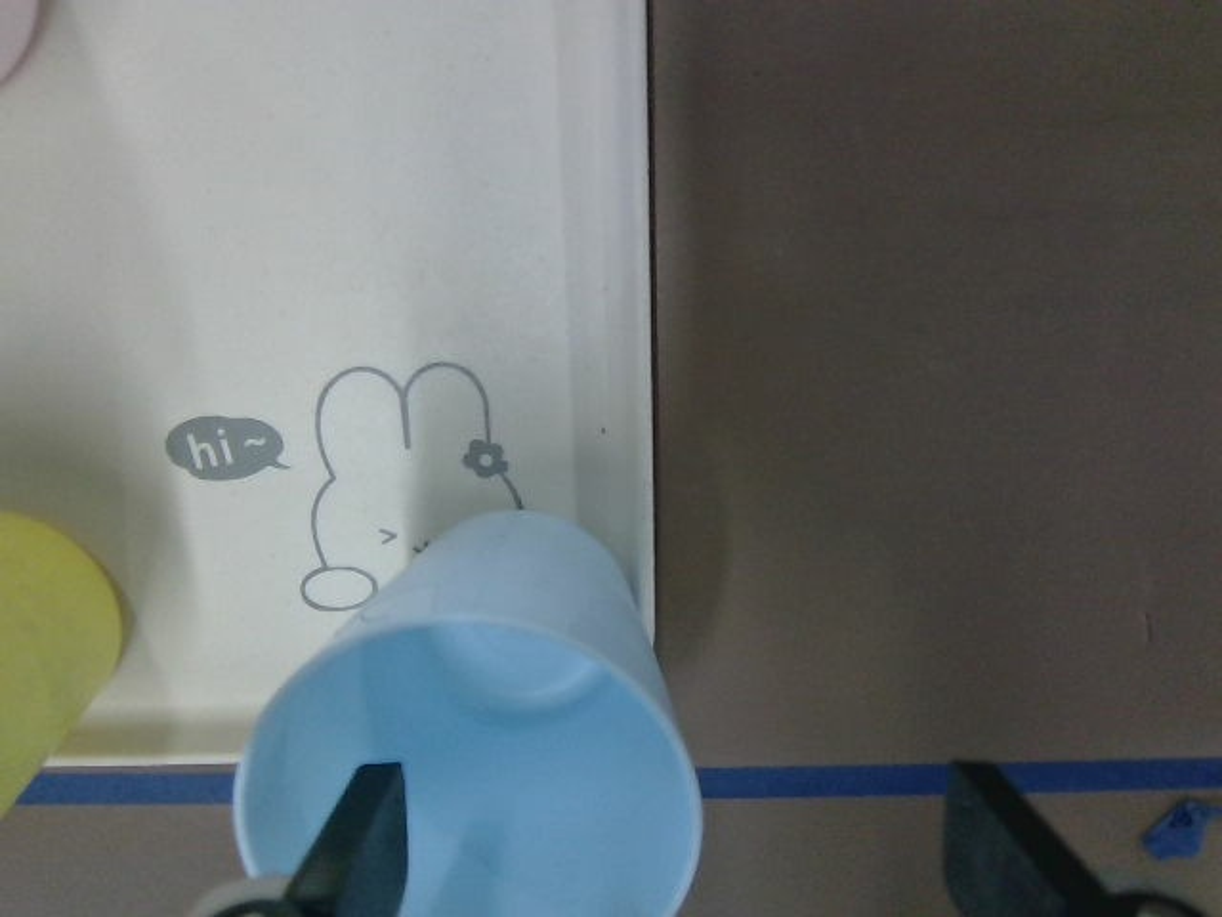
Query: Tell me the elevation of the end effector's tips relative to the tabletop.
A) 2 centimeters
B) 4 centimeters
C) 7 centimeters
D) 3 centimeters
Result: C
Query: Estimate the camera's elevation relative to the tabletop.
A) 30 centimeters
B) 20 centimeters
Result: B
